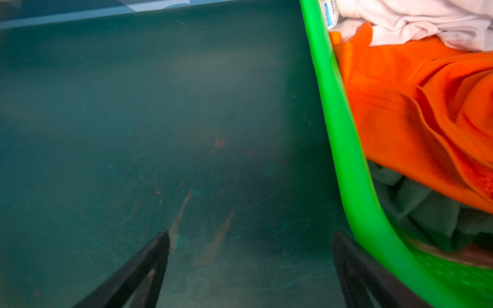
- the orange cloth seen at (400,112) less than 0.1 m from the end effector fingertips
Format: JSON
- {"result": false}
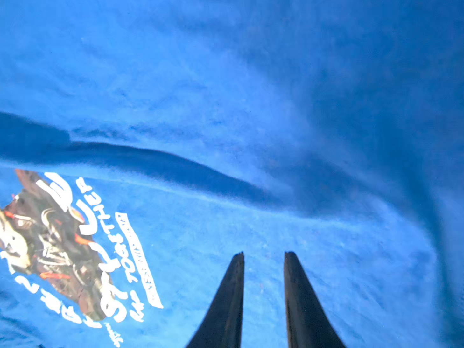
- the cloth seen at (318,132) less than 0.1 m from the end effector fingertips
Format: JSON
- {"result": true}
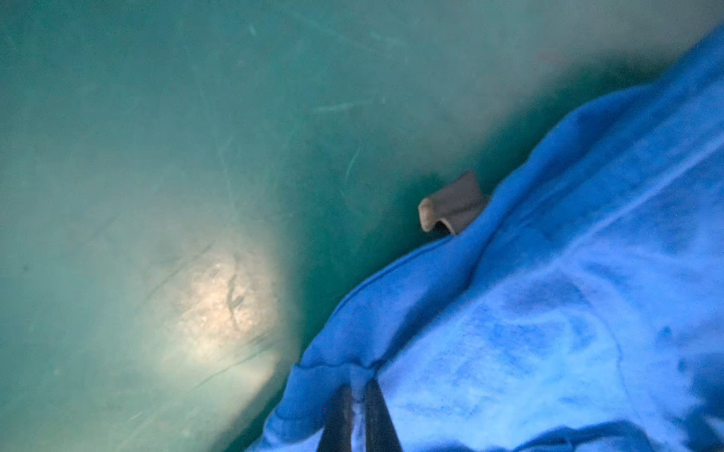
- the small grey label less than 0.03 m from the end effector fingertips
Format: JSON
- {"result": false}
